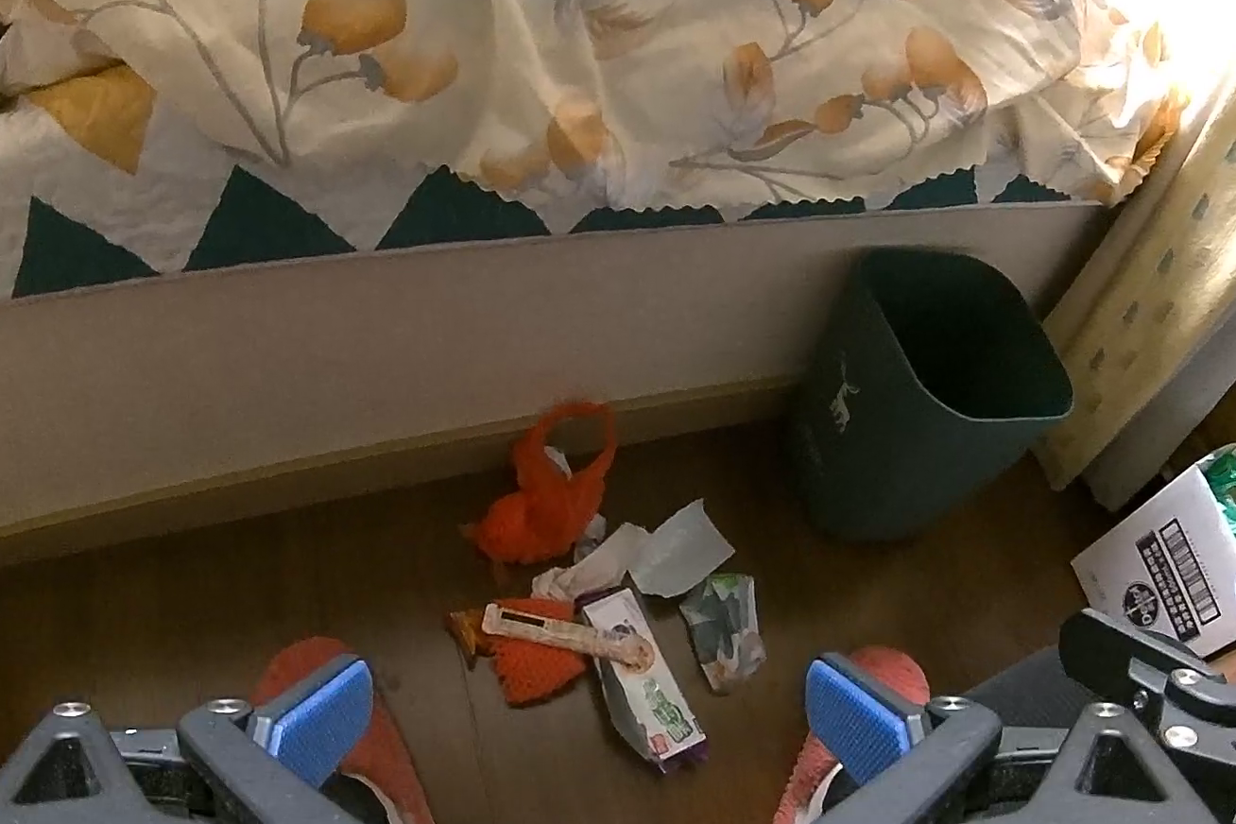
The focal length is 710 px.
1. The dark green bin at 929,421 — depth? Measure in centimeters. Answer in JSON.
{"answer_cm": 60.0}
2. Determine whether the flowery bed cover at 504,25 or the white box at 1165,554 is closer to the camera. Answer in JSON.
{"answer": "flowery bed cover"}
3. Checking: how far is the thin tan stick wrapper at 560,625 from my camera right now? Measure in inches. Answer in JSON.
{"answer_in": 26.8}
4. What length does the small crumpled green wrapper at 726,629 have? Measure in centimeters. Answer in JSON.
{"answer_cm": 12.2}
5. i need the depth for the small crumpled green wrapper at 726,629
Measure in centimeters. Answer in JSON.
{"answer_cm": 70.7}
